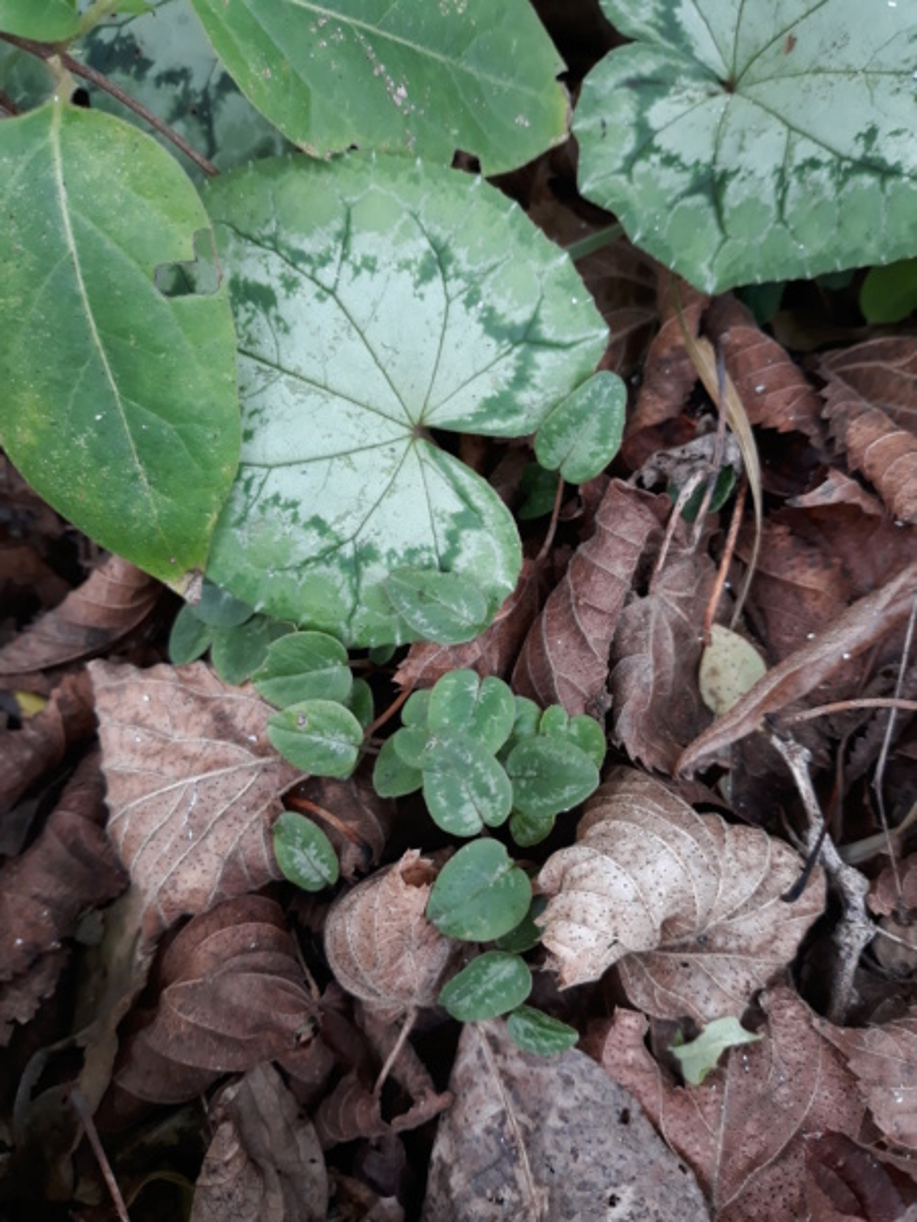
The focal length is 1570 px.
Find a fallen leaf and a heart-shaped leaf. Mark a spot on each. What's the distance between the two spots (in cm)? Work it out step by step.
Fallen leaf: pixel (549, 1143), depth ≈ 23.2 cm
Heart-shaped leaf: pixel (375, 381), depth ≈ 24.0 cm
Difference in the image plane ≈ 11.7 cm
Depth difference = 24.0 - 23.2 = 0.8 cm
Distance = sqrt(difference in the image plane^2 + depth difference^2) = sqrt(11.7^2 + 0.8^2) = 11.7 cm
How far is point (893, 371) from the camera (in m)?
0.263
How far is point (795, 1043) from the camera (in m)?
0.235
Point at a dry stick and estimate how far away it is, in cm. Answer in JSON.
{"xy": [838, 876], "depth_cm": 24.1}
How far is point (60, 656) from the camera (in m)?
0.275
